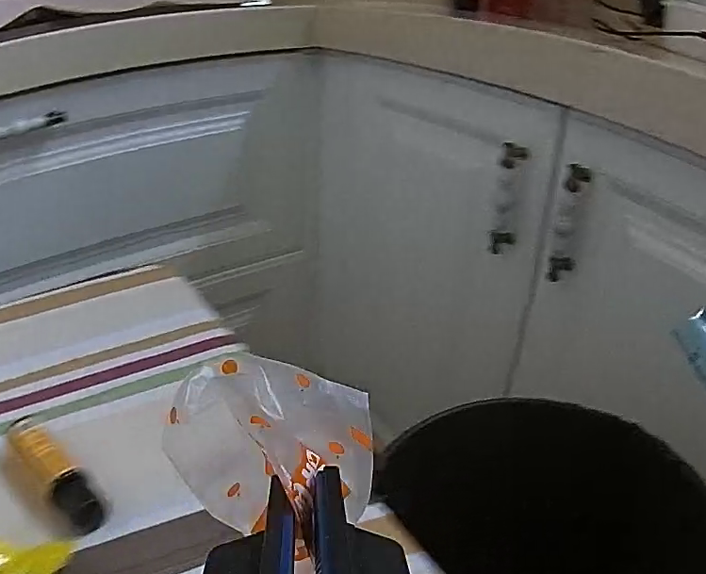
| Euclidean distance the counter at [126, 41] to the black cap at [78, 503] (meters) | 0.563 |
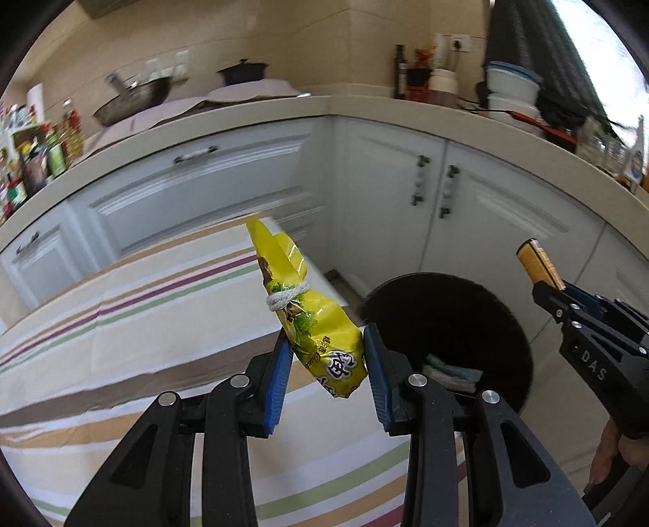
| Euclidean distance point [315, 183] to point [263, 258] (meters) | 0.731 |
